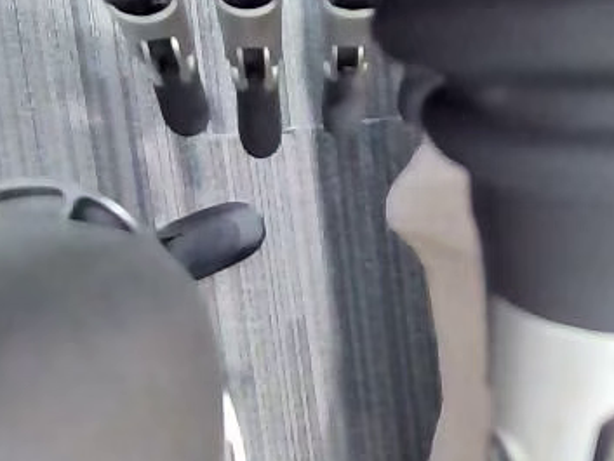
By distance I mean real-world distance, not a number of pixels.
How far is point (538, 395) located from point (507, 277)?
1.7 cm

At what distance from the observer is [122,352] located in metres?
0.11

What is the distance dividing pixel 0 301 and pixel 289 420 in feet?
1.88

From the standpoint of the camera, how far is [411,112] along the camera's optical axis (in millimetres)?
80

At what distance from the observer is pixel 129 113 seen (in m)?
0.57

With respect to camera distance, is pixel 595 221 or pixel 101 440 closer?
pixel 595 221

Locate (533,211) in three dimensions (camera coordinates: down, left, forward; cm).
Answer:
(-0.2, -2.4, 5.6)

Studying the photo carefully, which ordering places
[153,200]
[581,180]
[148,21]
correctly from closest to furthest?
[581,180] < [148,21] < [153,200]

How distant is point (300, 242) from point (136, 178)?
19.5 cm

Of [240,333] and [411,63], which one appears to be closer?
[411,63]

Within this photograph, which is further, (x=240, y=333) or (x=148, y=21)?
(x=240, y=333)

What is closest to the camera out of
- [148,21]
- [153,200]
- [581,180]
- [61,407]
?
[581,180]

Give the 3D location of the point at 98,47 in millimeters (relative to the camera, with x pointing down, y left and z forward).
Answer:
(-192, 220, 556)

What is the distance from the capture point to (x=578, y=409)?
6.6 centimetres

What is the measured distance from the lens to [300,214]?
1.991 ft

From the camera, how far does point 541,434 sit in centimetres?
7.0

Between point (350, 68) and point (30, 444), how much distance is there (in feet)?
0.38

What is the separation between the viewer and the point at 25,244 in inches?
4.24

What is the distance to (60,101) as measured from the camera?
55.4 cm

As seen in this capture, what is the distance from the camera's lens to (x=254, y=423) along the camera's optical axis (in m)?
0.62

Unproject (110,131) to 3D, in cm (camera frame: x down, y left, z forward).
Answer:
(-10.6, 21.0, 56.5)

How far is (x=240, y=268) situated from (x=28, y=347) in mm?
512

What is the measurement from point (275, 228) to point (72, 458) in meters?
0.52
